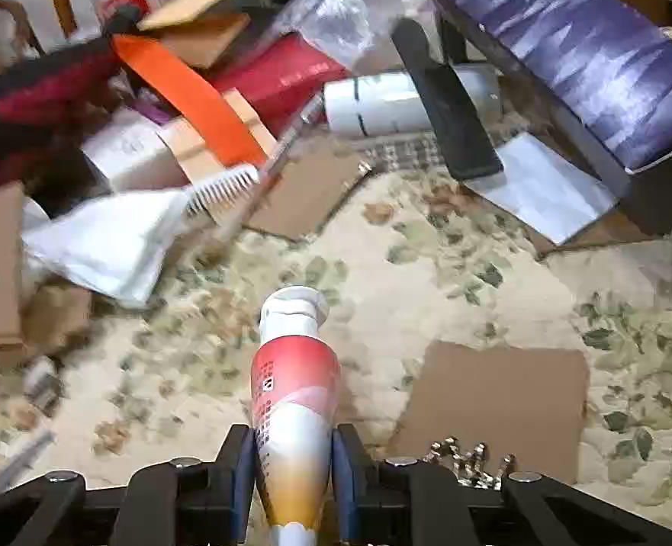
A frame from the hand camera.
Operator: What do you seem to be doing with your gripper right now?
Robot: You seem to be gripping or picking up a tube-like bottle between your jaws.
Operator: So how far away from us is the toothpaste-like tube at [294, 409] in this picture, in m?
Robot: 0.138 meters
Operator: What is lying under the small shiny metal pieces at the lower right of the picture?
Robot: A flat piece of brown cardboard
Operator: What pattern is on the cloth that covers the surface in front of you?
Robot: It has a floral pattern of flowers and green leaves on a cream background.
